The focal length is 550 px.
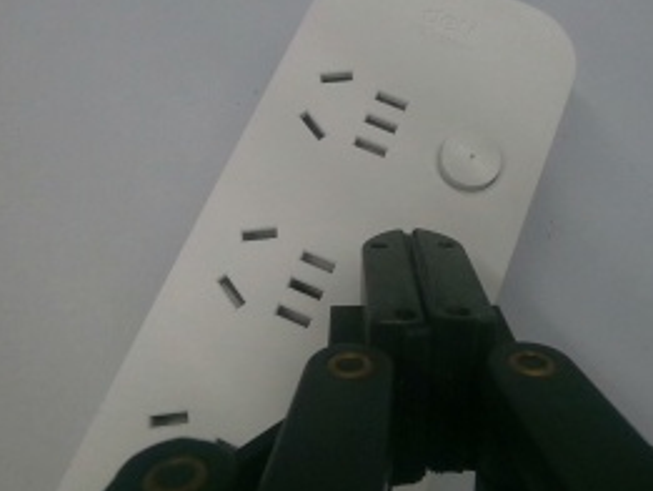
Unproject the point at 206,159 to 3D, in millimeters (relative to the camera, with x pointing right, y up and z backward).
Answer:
(-34, 25, -157)

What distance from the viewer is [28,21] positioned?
167 mm

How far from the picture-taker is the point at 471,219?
119 millimetres

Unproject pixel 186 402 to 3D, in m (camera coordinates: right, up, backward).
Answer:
(-0.028, -0.031, -0.111)

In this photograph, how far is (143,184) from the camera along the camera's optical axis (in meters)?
0.155

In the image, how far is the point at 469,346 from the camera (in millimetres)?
73

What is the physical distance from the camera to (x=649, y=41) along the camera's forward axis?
0.166m

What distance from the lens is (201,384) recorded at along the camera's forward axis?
4.40 inches

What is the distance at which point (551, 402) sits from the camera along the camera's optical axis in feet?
0.203

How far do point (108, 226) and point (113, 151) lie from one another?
0.022 metres

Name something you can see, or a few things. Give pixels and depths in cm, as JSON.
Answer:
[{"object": "round button", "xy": [471, 161], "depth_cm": 12.1}]

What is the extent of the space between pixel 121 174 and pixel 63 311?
0.133ft

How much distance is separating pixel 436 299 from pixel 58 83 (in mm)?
139

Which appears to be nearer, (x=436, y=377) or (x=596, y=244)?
(x=436, y=377)

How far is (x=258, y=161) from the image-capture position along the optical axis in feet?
0.405

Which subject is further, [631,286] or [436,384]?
[631,286]

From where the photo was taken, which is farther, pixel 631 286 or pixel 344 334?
pixel 631 286

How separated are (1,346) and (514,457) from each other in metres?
0.134
